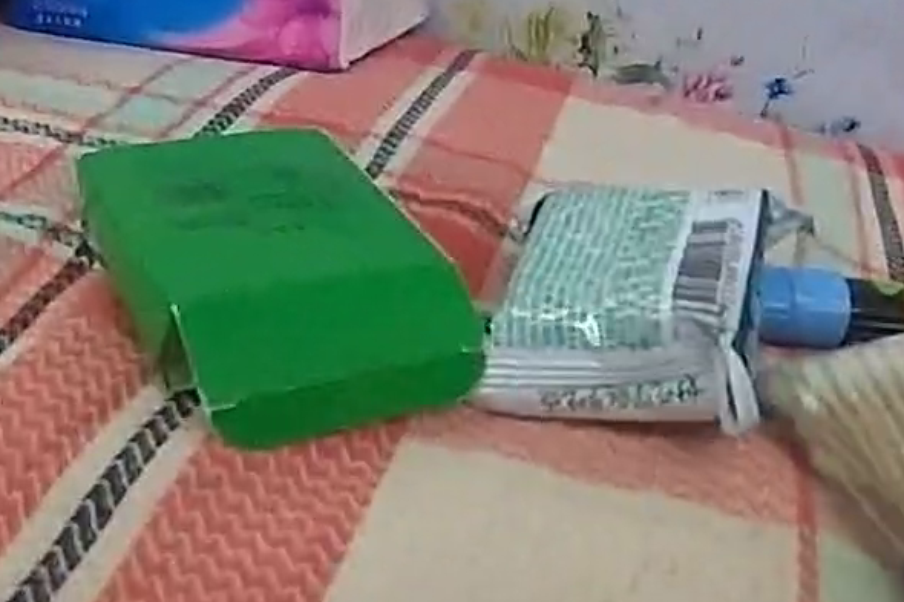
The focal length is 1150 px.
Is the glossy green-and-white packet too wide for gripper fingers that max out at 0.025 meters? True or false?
True

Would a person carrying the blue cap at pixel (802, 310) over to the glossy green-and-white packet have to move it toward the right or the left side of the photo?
Left

